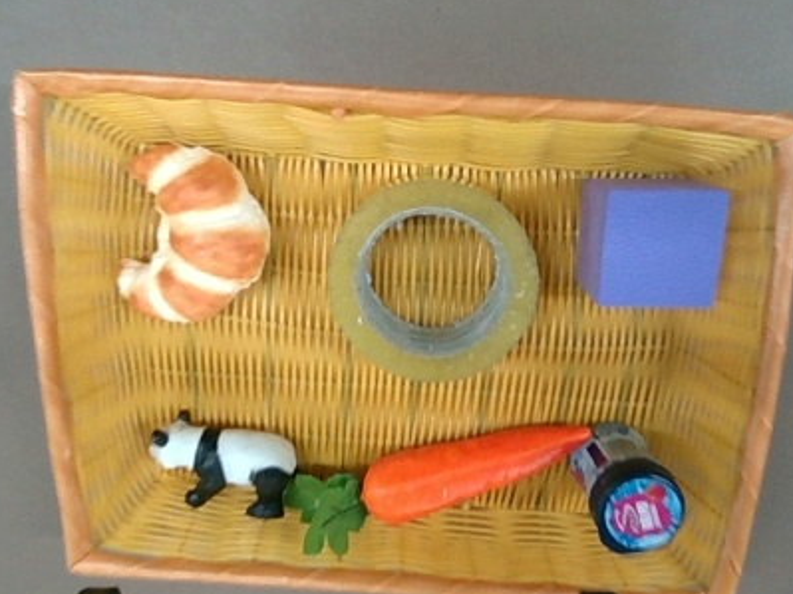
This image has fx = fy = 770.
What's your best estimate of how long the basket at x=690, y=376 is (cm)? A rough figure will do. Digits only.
40
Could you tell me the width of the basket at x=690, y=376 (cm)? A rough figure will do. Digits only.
28
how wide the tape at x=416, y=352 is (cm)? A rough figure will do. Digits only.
11
